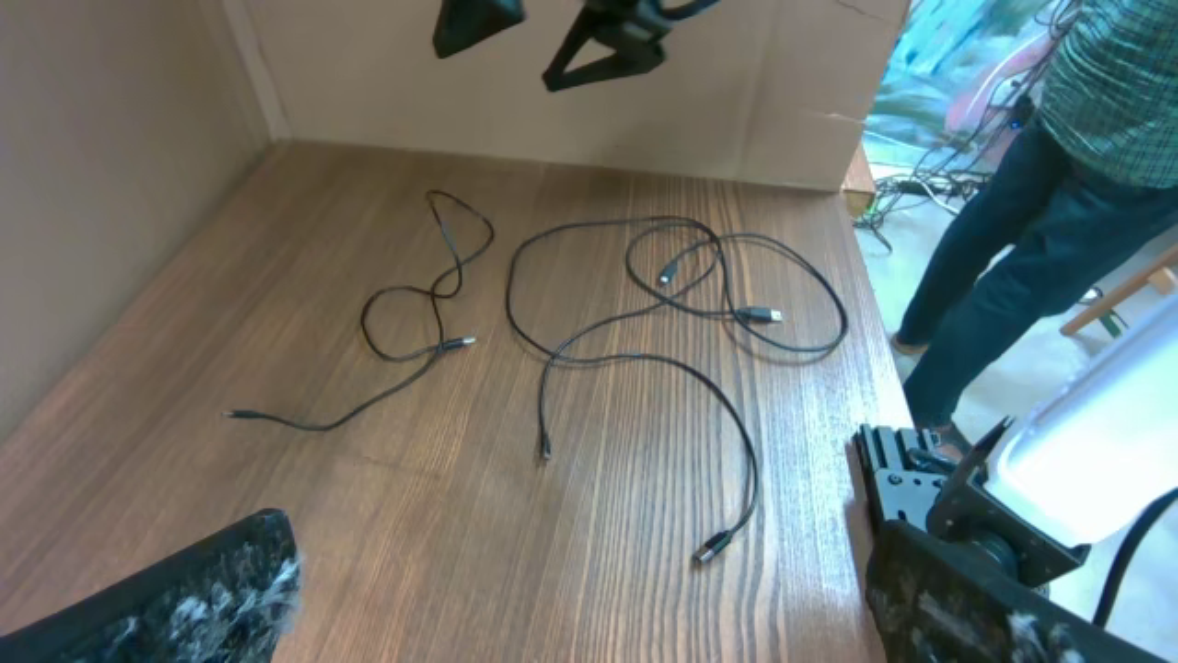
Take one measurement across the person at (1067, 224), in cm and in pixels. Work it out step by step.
Real size ≈ 29.0 cm
Edges: (990, 181), (1128, 259)
Size in pixels = sqrt((1128 - 990)^2 + (259 - 181)^2) = 159 px
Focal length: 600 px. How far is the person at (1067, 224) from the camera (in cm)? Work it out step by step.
Distance = focal length * real size / size in pixels = 600 * 29.0 / 159 = 109.4 cm
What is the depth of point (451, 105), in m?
0.785
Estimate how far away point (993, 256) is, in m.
1.343
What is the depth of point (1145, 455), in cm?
26.4
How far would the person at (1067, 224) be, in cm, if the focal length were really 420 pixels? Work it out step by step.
Distance = focal length * real size / size in pixels = 420 * 29.0 / 159 = 76.6 cm
